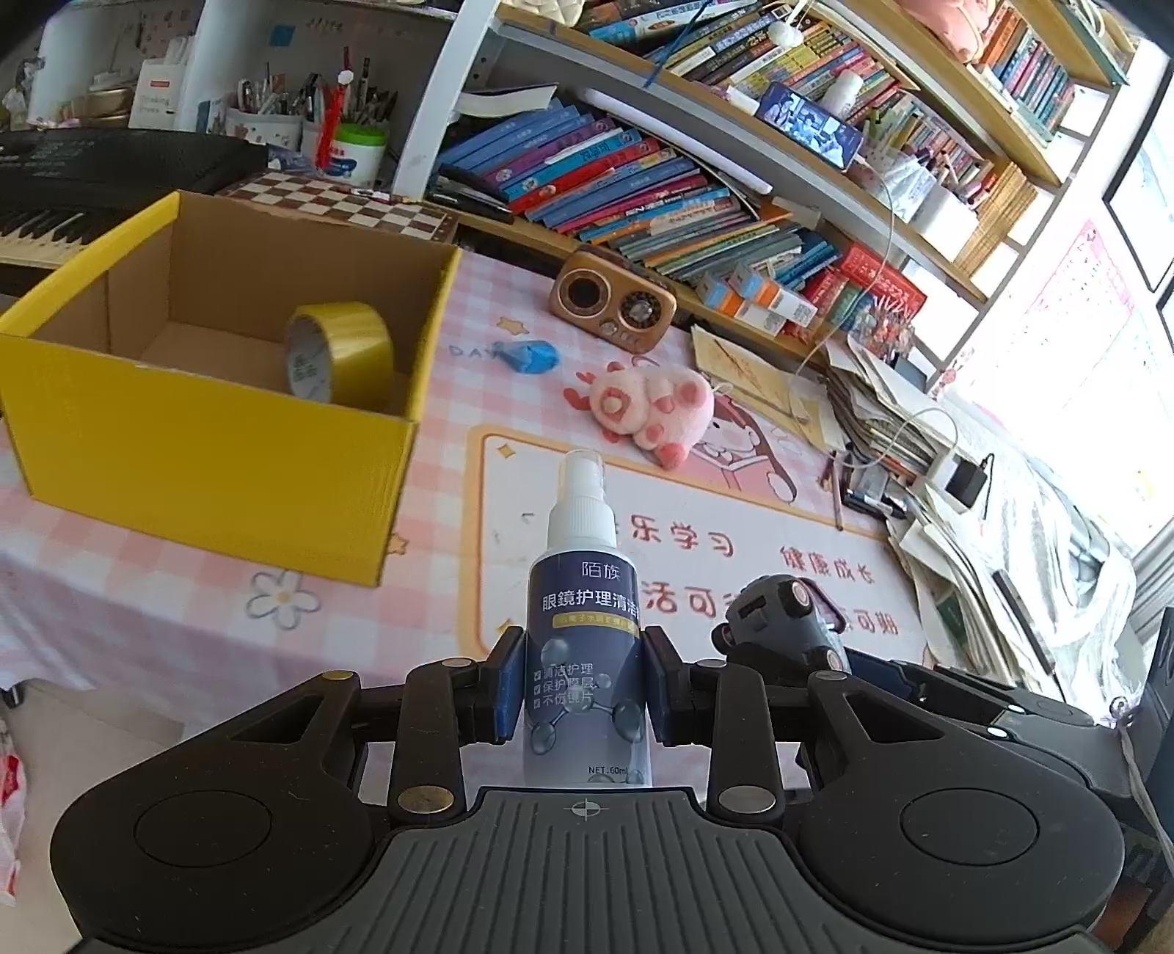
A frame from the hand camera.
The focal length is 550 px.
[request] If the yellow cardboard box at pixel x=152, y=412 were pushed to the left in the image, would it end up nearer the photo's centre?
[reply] No.
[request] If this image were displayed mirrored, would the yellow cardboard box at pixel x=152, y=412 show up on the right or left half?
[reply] Right.
